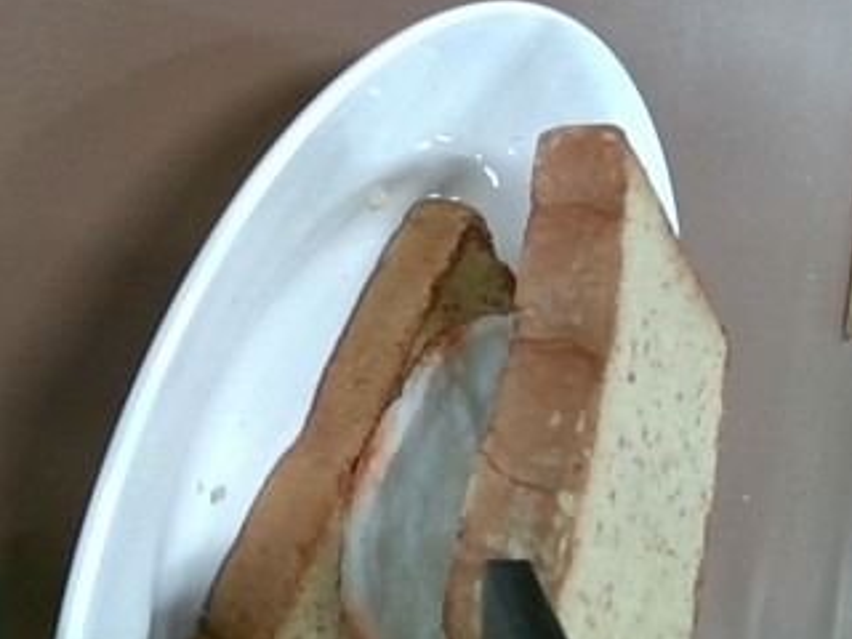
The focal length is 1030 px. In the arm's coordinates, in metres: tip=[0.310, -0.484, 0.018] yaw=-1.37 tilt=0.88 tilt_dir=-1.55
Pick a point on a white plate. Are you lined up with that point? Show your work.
White plate: at (440, 115)
Spot straight below the gripper: (180, 568)
Error right in the image ≈ 0.064 m
Error up in the image ≈ 0.070 m
Image right, in the arm's axes = (cos(yaw), sin(yaw)) = (cos(-1.37), sin(-1.37)) = (0.199, -0.980)
Image up, in the arm's axes = (-sin(yaw), cos(yaw)) = (0.980, 0.199)
Move = error right × image right + error up × image up = 0.064 × (0.199, -0.980) + 0.070 × (0.980, 0.199) = (0.081, -0.049) m
New position = tip + move = (0.310, -0.484) + (0.081, -0.049) = (0.391, -0.533) m
Distance to move = √(0.081² + (-0.049)²) = 0.095 m
Lined up (within 0.02 m)? 0.095 ≥ 0.02, so no
